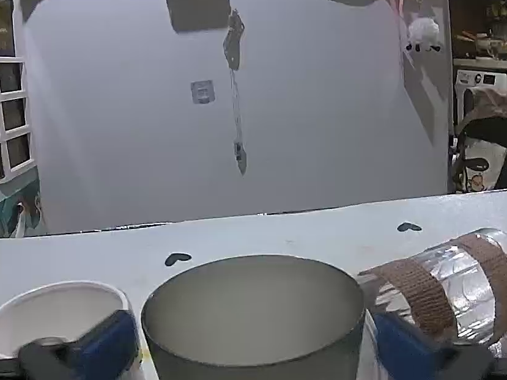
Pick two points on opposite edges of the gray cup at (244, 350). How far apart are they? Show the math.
Real size ≈ 6.1 cm
Edge pixels: (150, 350), (359, 350)
Size in the image = 359 - 150 = 209 px
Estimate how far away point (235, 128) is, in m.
1.11
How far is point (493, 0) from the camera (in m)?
2.83
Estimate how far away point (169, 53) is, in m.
1.04
